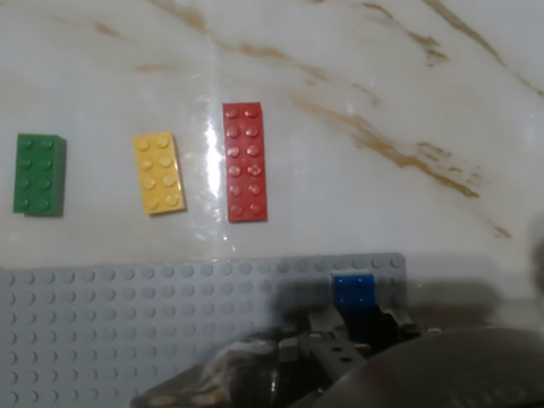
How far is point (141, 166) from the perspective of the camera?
208 millimetres

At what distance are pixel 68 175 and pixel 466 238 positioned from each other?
170 millimetres

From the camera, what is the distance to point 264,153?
21.8 cm

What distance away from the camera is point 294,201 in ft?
0.712

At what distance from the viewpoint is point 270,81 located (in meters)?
0.219

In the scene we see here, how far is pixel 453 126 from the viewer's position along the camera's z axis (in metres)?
0.222

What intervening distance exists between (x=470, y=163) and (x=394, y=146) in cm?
3.3

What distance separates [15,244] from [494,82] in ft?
0.701

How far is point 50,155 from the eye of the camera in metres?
0.207

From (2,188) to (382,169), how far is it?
15.9 cm

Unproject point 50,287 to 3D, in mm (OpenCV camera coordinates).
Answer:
(-91, 34, 210)

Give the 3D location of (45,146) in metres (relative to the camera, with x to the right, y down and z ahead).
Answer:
(-0.091, -0.023, 0.206)

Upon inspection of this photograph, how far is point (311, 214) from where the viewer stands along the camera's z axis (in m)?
0.217

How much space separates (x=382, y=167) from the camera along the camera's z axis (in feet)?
0.720

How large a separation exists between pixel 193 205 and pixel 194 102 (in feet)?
0.144

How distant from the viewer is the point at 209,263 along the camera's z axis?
213mm

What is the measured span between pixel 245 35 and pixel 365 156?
73 millimetres

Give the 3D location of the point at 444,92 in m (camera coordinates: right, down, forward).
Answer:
(0.074, -0.048, 0.222)
